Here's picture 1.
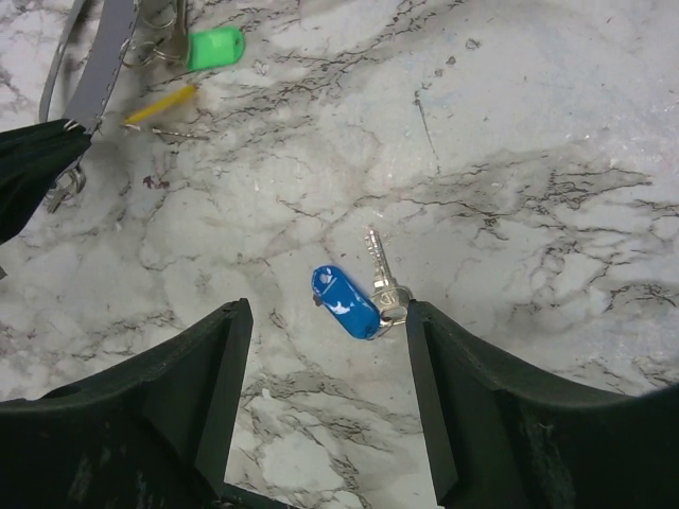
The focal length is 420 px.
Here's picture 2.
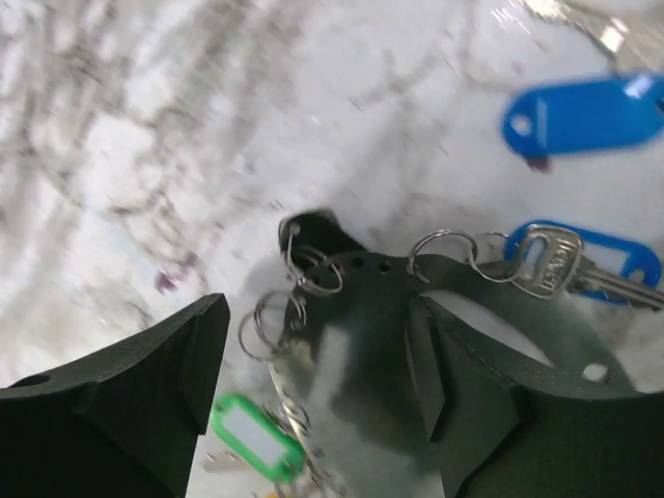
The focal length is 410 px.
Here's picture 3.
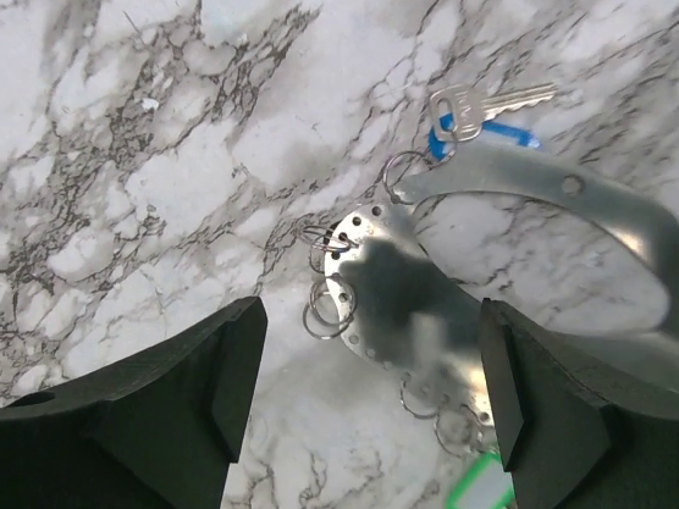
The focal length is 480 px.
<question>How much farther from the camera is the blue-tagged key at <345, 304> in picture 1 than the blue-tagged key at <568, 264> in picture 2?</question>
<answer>9.5 cm</answer>
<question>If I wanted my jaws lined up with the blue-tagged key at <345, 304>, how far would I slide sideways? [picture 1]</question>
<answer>right 0.8 cm</answer>
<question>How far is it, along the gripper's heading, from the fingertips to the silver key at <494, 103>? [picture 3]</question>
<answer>around 9.9 cm</answer>
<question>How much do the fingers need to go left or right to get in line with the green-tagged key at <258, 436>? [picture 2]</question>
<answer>left 2.7 cm</answer>
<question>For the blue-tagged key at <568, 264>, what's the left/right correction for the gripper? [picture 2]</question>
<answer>right 8.7 cm</answer>
